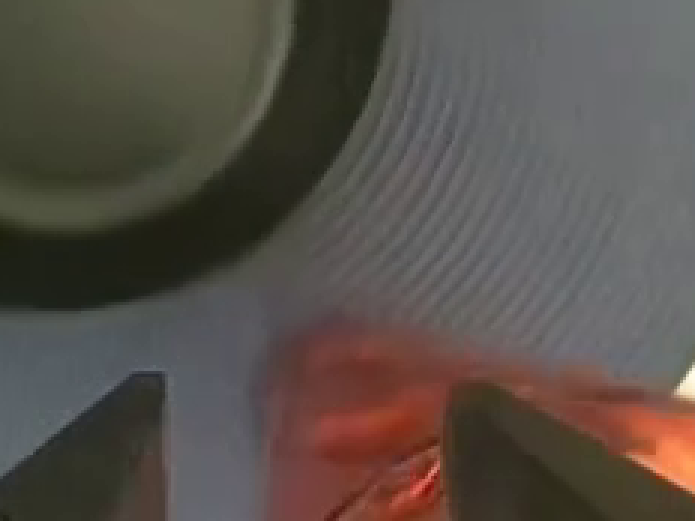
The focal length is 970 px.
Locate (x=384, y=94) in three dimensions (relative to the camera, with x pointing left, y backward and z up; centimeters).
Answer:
(-0.9, -27.0, 4.6)

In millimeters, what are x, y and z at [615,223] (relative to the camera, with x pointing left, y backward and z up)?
(-73, -283, 10)

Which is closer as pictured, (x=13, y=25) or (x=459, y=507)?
(x=459, y=507)

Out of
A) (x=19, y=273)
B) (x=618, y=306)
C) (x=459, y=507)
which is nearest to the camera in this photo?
(x=459, y=507)

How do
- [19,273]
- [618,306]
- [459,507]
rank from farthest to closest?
[618,306]
[19,273]
[459,507]

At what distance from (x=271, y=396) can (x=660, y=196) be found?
122 mm

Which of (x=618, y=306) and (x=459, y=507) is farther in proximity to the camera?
(x=618, y=306)

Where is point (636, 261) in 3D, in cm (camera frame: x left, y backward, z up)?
(-7.9, -28.4, 0.0)

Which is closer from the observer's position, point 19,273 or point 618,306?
point 19,273

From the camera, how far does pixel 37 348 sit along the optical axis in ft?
0.842

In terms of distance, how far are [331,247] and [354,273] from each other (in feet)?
0.033

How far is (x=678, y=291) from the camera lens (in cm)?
28.7

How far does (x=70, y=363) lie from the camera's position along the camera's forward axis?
10.17 inches

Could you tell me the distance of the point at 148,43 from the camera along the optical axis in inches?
10.22

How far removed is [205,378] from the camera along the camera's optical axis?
10.50 inches

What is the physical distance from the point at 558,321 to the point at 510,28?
0.271ft

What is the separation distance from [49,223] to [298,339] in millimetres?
76

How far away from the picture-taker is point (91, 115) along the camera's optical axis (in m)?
0.258

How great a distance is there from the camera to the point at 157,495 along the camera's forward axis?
0.090m

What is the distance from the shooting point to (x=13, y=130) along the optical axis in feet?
0.835

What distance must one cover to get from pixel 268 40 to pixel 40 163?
0.071 metres

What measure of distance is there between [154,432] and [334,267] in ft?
0.607

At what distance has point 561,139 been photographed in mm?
278
